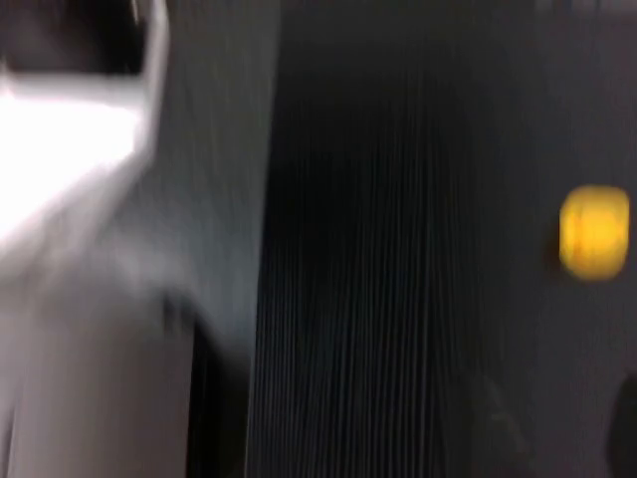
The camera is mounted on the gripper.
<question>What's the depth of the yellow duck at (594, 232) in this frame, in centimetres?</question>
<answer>The yellow duck at (594, 232) sits about 46.5cm away.</answer>
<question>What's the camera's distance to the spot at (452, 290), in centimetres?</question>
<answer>Estimated at 45.8cm.</answer>
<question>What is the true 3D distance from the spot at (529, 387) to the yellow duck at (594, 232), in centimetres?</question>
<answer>Estimated: 13.1cm.</answer>
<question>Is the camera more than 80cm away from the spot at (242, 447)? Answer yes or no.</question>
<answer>no</answer>
